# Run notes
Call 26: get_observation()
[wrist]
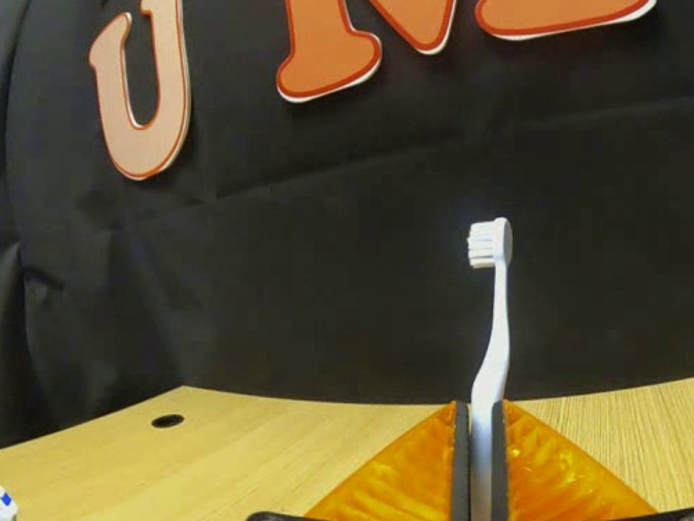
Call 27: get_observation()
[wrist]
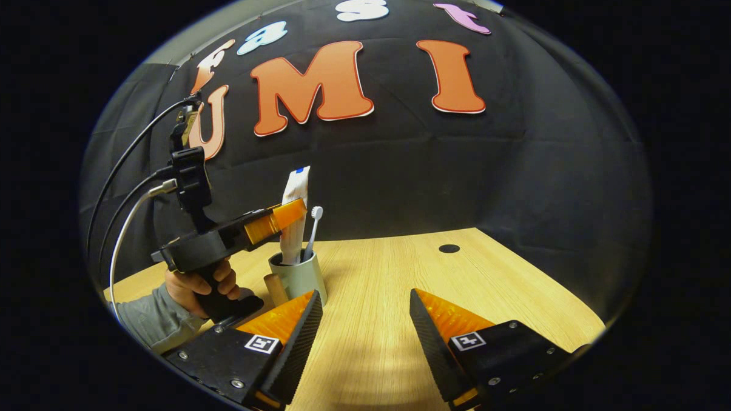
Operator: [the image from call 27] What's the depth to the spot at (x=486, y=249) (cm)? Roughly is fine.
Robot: 40 cm.
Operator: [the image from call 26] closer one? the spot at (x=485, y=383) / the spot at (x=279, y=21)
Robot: The spot at (x=485, y=383).
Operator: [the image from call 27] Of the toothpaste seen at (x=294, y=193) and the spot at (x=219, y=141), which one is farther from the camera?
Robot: The spot at (x=219, y=141).
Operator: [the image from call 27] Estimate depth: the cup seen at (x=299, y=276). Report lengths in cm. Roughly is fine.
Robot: 25 cm.
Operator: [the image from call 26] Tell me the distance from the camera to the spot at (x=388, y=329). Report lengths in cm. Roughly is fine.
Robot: 50 cm.
